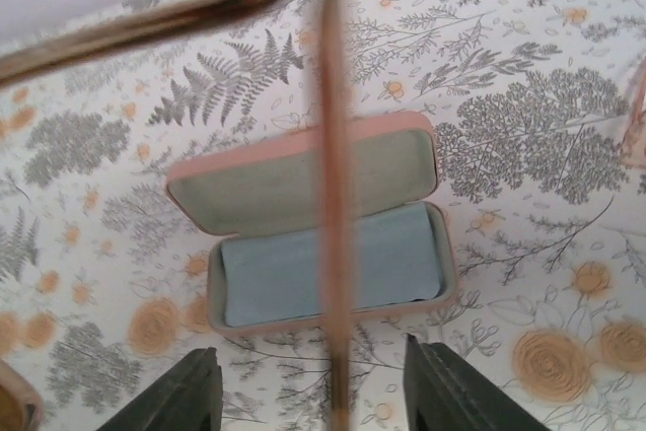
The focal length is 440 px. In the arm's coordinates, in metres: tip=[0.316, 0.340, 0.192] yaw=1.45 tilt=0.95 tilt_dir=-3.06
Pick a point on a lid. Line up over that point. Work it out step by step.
Lid: pixel (243, 191)
Spot straight below the gripper: (410, 416)
Gap right in the image ≈ -0.084 m
Gap up in the image ≈ 0.126 m
Image right, in the arm's axes = (cos(yaw), sin(yaw)) = (cos(1.45), sin(1.45)) = (0.121, 0.993)
Image up, in the arm's axes = (-sin(yaw), cos(yaw)) = (-0.993, 0.121)
Move = gap right × image right + gap up × image up = -0.084 × (0.121, 0.993) + 0.126 × (-0.993, 0.121) = (-0.135, -0.068) m
Goal = tip + move = (0.316, 0.340) + (-0.135, -0.068) = (0.181, 0.272) m
Length of the move = √((-0.135)² + (-0.068)²) = 0.151 m
Lined up before moving (within 0.02 m)? 0.151 ≥ 0.02, so no
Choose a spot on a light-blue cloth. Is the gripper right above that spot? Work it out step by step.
Light-blue cloth: pixel (271, 264)
Spot straight below the gripper: (410, 416)
Gap right in the image ≈ -0.084 m
Gap up in the image ≈ 0.096 m
Image right, in the arm's axes = (cos(yaw), sin(yaw)) = (cos(1.45), sin(1.45)) = (0.121, 0.993)
Image up, in the arm's axes = (-sin(yaw), cos(yaw)) = (-0.993, 0.121)
Move = gap right × image right + gap up × image up = -0.084 × (0.121, 0.993) + 0.096 × (-0.993, 0.121) = (-0.105, -0.072) m
Goal = tip + move = (0.316, 0.340) + (-0.105, -0.072) = (0.211, 0.268) m
Length of the move = √((-0.105)² + (-0.072)²) = 0.127 m
Lined up (within 0.02 m)? 0.127 ≥ 0.02, so no
